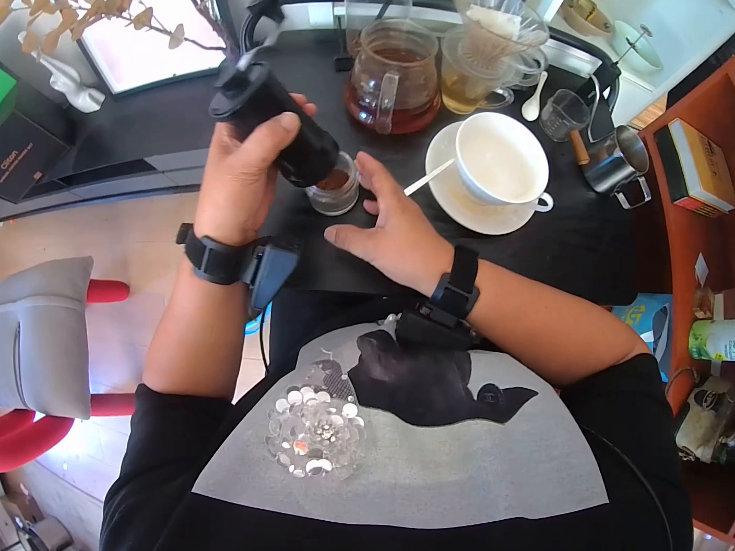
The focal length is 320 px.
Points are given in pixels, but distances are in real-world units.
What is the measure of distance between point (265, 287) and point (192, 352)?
91 mm

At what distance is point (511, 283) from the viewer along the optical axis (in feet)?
0.821

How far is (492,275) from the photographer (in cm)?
25.4

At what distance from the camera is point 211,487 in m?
0.135

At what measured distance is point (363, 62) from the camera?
11.07 inches

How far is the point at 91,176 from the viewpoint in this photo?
78.1 centimetres

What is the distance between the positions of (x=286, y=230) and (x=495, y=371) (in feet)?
0.998

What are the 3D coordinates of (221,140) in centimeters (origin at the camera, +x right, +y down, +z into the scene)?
(-10.9, -10.2, 21.0)

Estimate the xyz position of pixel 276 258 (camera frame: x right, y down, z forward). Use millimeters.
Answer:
(-71, -13, 245)

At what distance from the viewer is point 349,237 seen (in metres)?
0.283

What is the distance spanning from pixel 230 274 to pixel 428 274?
0.526ft

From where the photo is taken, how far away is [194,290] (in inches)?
9.38

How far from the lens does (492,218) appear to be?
1.116ft

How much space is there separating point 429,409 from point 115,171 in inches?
44.30

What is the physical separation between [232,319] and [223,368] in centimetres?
5.5

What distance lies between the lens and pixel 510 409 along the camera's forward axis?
0.179 metres

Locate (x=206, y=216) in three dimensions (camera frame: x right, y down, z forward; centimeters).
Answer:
(-11.8, -4.3, 21.3)

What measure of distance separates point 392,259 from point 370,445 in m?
0.146
